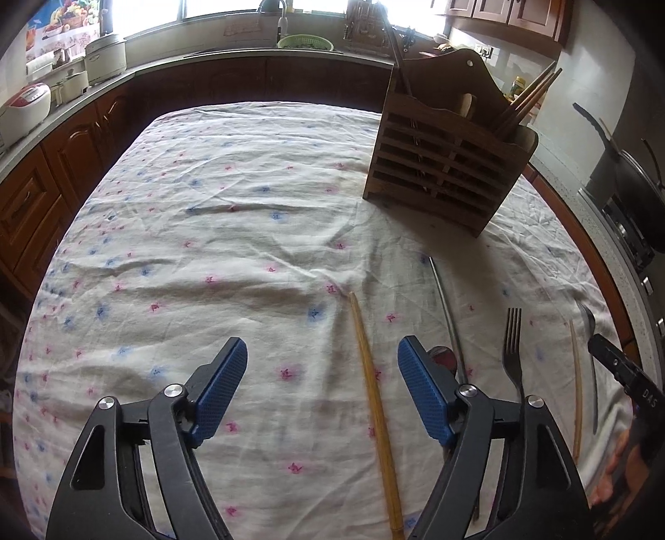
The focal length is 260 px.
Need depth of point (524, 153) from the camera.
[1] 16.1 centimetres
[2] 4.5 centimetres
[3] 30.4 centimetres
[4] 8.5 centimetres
1
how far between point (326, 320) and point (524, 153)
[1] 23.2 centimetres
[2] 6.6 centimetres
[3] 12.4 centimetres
1
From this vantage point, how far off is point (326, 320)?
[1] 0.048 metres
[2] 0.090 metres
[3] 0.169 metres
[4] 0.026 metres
3
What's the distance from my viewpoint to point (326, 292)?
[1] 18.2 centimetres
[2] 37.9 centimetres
1
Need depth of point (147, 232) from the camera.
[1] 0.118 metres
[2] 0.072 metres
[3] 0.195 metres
3
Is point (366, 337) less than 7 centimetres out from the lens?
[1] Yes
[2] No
2
